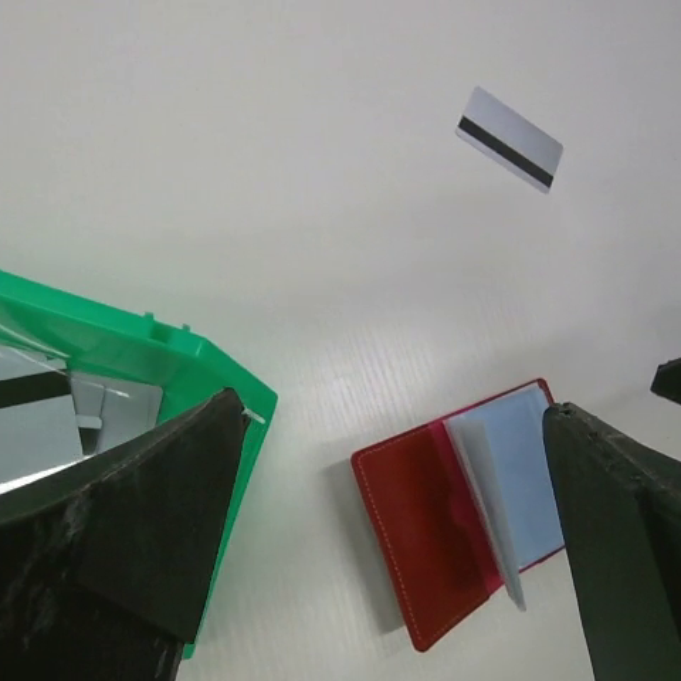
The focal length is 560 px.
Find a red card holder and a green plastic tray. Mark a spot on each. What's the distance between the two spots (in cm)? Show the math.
Red card holder: at (413, 485), depth: about 31.1 cm
Green plastic tray: at (6, 308), depth: about 20.6 cm
Gap in the image plane: about 17.8 cm
Depth gap = 31.1 - 20.6 = 10.5 cm
Distance = sqrt(gap in the image plane^2 + depth gap^2) = sqrt(17.8^2 + 10.5^2) = 20.7 cm
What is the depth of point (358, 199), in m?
0.358
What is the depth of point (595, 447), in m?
0.111
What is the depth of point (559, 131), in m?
0.450
